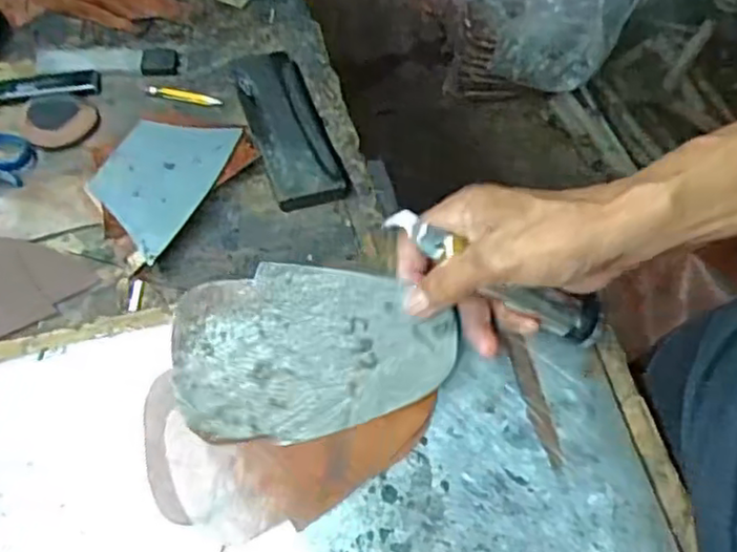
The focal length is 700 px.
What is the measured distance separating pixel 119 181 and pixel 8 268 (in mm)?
94

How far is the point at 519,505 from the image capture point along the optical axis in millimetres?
395

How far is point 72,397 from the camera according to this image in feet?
1.368

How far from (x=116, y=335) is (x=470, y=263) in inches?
8.94

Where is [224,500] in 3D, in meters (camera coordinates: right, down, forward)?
(-0.082, 0.127, 0.395)

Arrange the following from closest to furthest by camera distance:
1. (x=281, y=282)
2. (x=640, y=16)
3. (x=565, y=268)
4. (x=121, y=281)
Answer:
(x=565, y=268)
(x=281, y=282)
(x=121, y=281)
(x=640, y=16)

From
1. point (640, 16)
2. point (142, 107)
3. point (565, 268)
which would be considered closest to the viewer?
point (565, 268)

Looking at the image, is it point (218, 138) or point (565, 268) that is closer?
point (565, 268)

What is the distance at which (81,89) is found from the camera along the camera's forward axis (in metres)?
0.557

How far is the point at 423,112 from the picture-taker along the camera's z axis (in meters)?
1.680

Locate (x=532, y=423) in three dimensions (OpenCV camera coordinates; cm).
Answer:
(9.8, 8.8, 41.6)

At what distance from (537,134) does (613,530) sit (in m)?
1.413

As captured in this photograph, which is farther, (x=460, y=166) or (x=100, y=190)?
(x=460, y=166)

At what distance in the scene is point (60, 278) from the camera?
48.2 centimetres

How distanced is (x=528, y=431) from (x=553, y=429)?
15 millimetres

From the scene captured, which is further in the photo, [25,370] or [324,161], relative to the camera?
[324,161]

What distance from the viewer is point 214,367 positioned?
1.295ft

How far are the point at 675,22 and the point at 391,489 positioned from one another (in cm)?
156.1

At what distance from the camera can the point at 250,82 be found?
563 millimetres

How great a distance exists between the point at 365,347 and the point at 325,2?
1588 mm

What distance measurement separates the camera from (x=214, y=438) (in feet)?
1.319

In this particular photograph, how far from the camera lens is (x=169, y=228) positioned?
489mm

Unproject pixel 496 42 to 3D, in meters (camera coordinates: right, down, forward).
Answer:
(0.280, -0.513, 1.531)
